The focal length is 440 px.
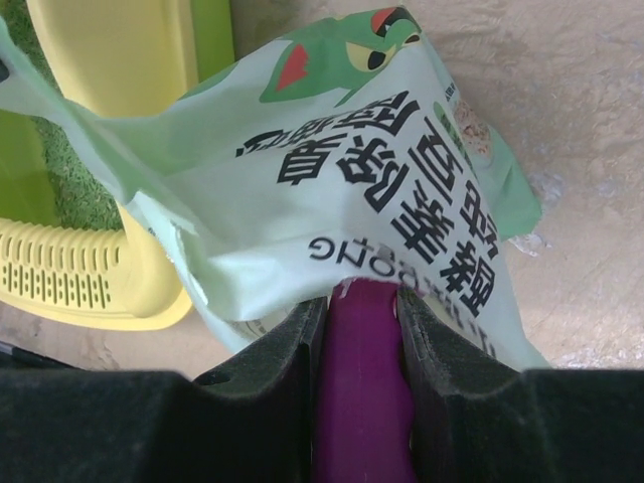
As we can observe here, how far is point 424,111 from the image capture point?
159mm

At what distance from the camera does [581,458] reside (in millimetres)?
28

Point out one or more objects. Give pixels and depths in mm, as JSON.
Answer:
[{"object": "purple scoop", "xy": [360, 404], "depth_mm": 92}]

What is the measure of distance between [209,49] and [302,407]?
28.5 centimetres

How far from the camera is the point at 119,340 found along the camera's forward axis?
49.5cm

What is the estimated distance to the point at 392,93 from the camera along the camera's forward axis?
0.16 metres

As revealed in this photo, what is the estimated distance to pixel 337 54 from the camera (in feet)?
0.65

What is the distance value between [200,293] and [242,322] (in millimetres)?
14

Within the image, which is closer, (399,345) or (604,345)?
(399,345)

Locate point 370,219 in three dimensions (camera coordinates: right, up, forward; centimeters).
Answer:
(1.5, 0.6, 13.0)

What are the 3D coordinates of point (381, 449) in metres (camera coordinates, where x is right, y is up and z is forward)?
(0.012, -0.041, 0.084)

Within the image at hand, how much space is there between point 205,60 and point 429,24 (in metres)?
0.15

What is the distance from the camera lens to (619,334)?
0.927ft

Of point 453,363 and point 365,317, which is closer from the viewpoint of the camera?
point 453,363

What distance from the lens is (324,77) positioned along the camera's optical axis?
189 mm

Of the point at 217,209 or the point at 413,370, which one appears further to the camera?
the point at 217,209

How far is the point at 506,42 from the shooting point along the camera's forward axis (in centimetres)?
27.2

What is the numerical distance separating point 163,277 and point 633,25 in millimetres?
333
